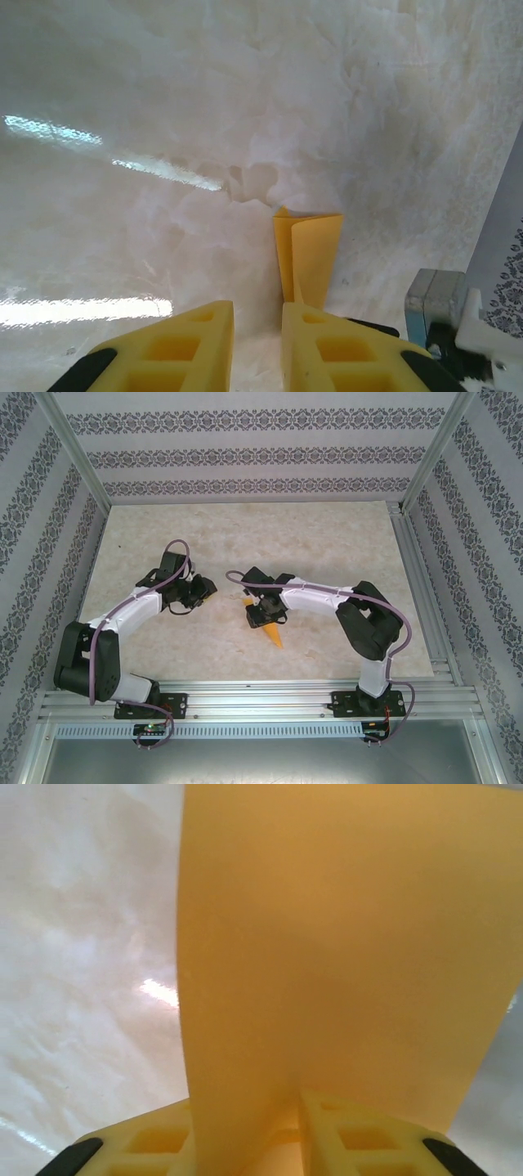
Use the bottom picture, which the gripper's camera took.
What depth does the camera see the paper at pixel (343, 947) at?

about 9.3 centimetres

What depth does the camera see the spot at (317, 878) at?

about 9.0 centimetres

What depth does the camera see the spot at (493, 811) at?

about 7.6 centimetres

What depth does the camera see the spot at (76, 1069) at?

about 12.5 centimetres

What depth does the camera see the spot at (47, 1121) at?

about 13.7 centimetres

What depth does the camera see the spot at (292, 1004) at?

about 10.2 centimetres

